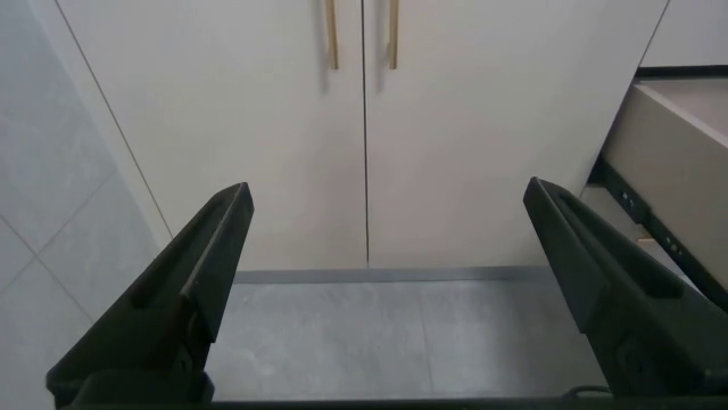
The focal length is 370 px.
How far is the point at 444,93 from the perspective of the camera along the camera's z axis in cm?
57.5

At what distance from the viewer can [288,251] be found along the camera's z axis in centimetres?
81.0

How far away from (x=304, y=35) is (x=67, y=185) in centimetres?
41.3

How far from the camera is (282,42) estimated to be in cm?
52.1

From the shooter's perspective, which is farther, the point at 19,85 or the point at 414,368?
the point at 414,368

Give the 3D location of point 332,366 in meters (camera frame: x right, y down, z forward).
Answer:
(-0.066, 0.333, 0.787)

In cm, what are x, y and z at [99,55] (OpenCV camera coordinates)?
(-38.1, -22.3, 52.8)

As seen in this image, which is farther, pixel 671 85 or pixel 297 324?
pixel 297 324

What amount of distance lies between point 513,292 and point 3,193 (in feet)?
3.19

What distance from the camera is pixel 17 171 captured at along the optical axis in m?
0.47

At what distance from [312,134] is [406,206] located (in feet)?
0.77

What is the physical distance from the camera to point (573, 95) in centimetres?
57.7

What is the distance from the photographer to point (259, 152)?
25.29 inches

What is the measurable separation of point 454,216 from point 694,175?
37.3cm

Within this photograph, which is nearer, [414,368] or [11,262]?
[11,262]

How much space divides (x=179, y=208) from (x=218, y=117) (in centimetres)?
23.0

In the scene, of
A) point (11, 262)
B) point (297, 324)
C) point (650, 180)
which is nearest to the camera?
point (11, 262)

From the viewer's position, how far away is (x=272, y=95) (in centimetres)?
57.3

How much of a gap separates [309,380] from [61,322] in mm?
442

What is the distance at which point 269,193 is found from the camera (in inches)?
27.63

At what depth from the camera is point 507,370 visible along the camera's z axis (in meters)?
0.77

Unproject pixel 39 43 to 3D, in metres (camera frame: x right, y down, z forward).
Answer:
(-0.442, -0.226, 0.499)

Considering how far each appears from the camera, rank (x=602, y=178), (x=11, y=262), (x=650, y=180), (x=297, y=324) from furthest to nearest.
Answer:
(x=297, y=324), (x=602, y=178), (x=650, y=180), (x=11, y=262)
